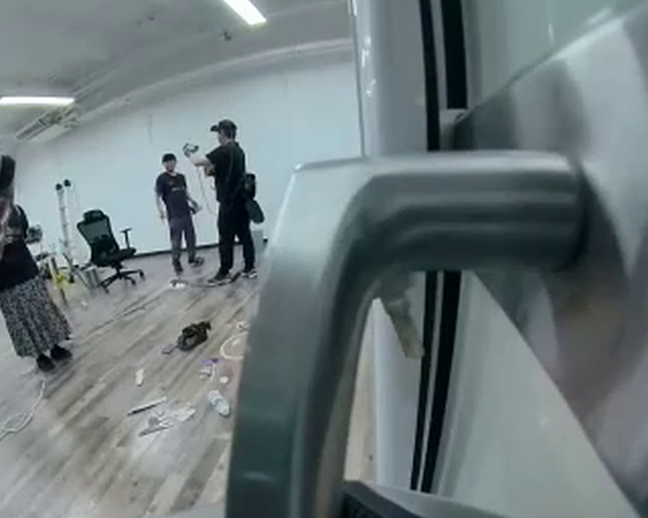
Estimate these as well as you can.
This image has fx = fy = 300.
When pixel (86, 170) and pixel (106, 462) are compared by distance to the camera, the closer is pixel (106, 462).
In this image, the depth of pixel (138, 112) is roughly 4.56 meters.
In camera coordinates, pixel (215, 65) has a depth of 4.29 meters.
Depth-wise, of pixel (327, 114) and pixel (128, 294), the nearer is pixel (128, 294).
The camera's distance to pixel (248, 118) comes out to 4.44 meters.
